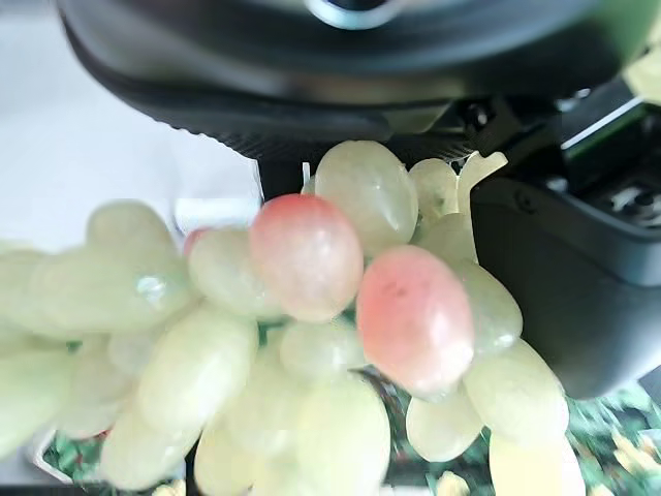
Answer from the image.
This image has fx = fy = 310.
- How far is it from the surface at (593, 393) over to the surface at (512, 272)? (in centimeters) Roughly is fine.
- Approx. 3 cm.
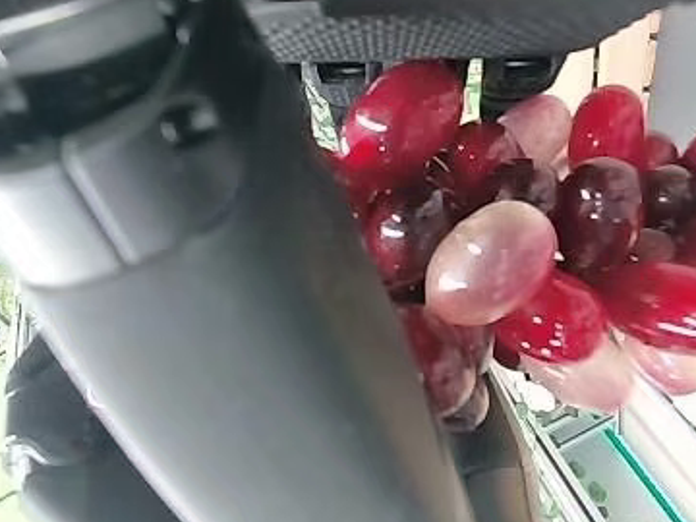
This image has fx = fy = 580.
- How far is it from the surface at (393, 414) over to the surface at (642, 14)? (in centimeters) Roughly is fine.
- Approx. 5 cm.
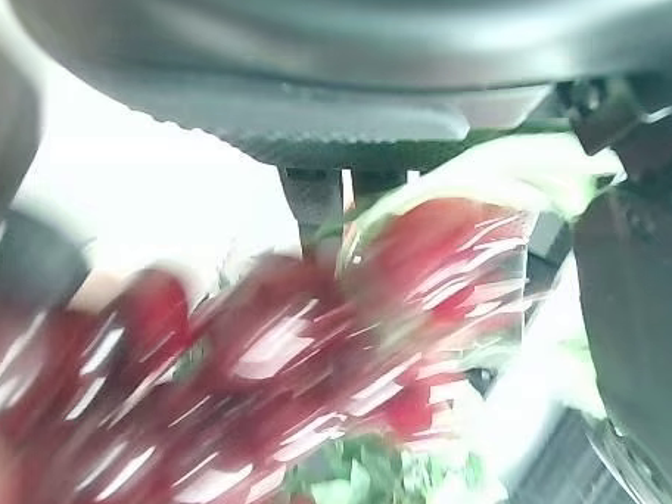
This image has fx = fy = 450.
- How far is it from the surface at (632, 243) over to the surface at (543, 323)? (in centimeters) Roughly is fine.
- Approx. 6 cm.
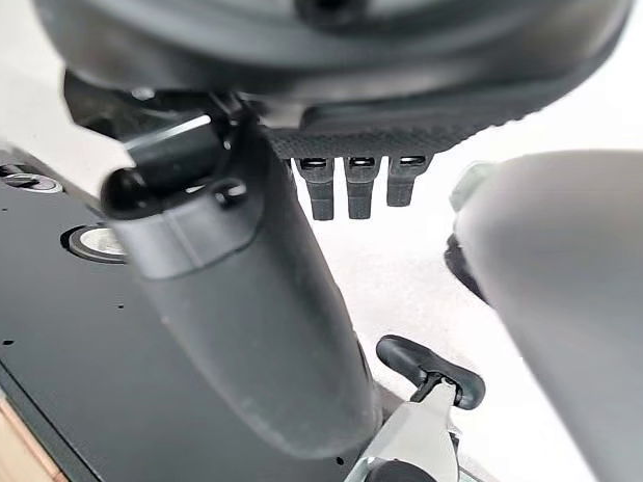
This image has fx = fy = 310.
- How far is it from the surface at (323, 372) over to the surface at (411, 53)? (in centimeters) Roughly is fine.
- Approx. 6 cm.
